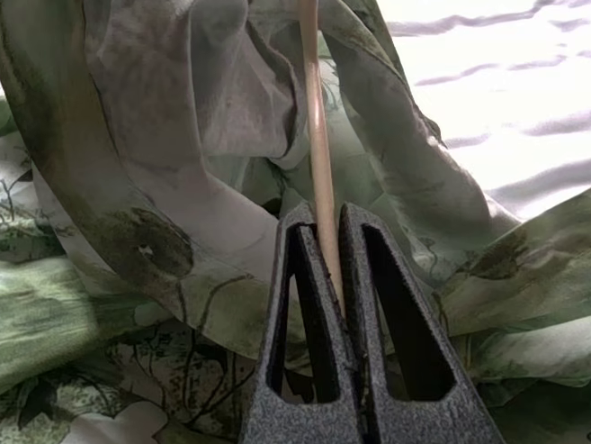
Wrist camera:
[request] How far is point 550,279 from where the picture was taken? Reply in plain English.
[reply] 23.5 centimeters, roughly.
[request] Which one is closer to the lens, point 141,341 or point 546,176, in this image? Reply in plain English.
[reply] Looks like point 141,341.
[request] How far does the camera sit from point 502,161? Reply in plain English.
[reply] 35.5 centimeters from the camera.
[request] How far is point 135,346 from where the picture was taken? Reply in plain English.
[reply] It's about 27.6 centimeters away.
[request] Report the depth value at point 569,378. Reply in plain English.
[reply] 22.4 centimeters, roughly.
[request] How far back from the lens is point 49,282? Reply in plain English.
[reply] It's 31.2 centimeters away.
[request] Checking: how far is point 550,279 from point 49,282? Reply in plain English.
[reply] About 24.9 centimeters apart.
